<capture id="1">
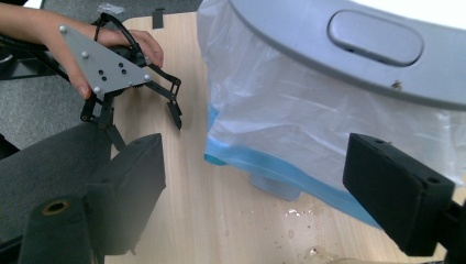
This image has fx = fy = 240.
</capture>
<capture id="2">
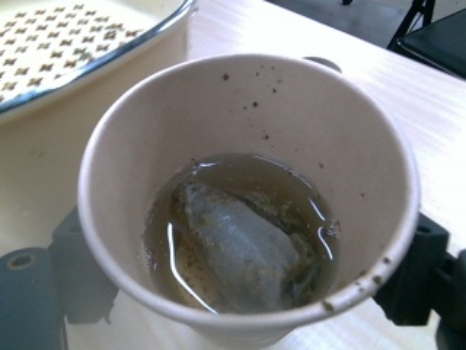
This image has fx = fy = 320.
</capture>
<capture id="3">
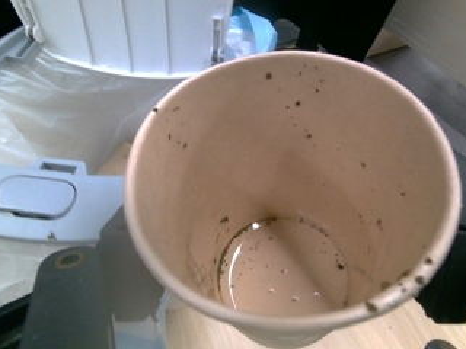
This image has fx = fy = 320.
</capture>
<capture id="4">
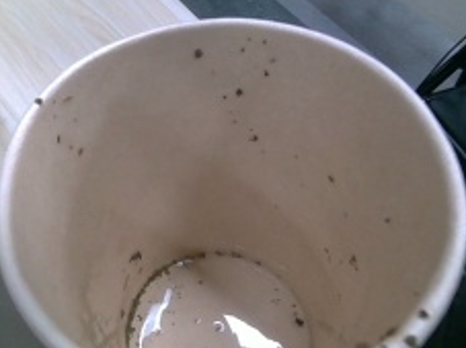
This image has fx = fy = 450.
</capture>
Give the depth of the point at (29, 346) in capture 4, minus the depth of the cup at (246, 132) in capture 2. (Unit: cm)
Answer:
-3.8 cm
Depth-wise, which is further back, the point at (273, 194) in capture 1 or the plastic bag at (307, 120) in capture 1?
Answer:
The point at (273, 194) in capture 1
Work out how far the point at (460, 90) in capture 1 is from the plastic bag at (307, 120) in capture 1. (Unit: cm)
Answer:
6.6 cm
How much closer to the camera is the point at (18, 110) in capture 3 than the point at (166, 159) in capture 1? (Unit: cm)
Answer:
9.0 cm
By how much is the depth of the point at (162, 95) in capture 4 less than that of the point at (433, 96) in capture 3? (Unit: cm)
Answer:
152.3 cm
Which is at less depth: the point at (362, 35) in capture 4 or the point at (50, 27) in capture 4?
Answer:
The point at (50, 27) in capture 4
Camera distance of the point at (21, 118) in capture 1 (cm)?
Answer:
111.6 cm
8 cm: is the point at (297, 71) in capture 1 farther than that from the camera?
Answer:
Yes
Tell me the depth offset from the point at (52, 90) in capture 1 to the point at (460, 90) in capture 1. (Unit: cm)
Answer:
-107.3 cm
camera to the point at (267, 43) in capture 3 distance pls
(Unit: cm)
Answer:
24.8 cm
